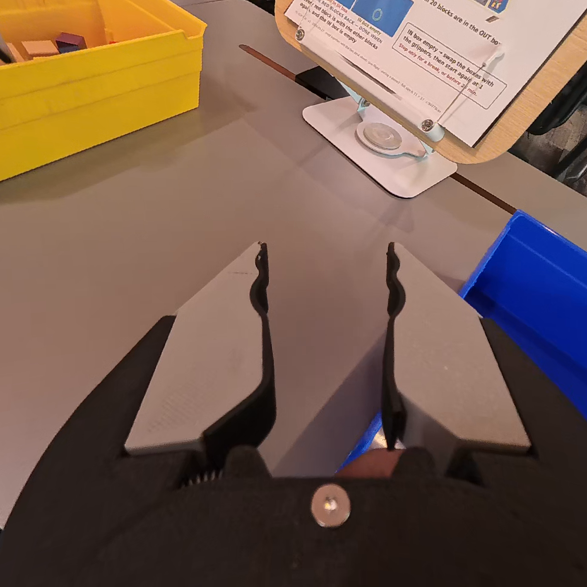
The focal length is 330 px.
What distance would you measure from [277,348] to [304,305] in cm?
5.2

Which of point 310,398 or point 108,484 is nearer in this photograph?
point 108,484

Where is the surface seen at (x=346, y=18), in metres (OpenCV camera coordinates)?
(0.061, -0.313, 0.357)

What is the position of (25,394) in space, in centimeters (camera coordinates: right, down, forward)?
(-18.3, 6.9, 25.7)

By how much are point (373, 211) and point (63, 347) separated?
342mm

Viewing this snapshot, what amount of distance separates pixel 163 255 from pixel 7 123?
0.547 ft

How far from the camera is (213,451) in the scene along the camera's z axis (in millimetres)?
68

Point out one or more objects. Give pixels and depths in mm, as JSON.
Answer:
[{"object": "stand", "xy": [387, 145], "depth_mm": 481}, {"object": "yellow box", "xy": [73, 94], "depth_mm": 331}, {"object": "grey table", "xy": [104, 244], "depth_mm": 330}]

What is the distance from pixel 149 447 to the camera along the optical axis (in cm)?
6.6

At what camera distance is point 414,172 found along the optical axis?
0.47m

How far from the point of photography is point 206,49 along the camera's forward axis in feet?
1.83

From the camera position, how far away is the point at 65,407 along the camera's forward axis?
0.841 feet

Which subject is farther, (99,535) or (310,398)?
(310,398)

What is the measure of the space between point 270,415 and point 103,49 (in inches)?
15.26

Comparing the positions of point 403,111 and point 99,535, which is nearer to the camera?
point 99,535

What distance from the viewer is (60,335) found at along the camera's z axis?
0.28 m

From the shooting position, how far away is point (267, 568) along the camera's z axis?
46mm

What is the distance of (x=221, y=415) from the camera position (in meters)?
0.07
